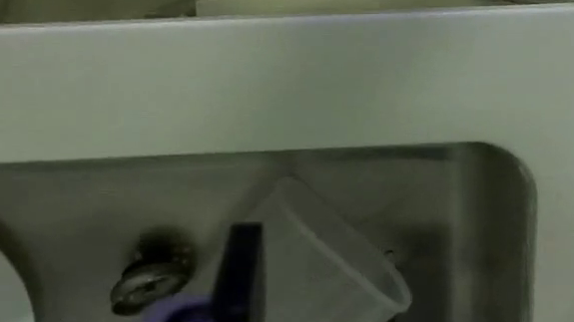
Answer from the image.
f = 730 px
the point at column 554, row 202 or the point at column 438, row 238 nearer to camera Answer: point at column 554, row 202
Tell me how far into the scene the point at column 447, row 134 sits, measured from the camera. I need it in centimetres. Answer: 55.1
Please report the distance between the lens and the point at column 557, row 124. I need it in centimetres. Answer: 54.6
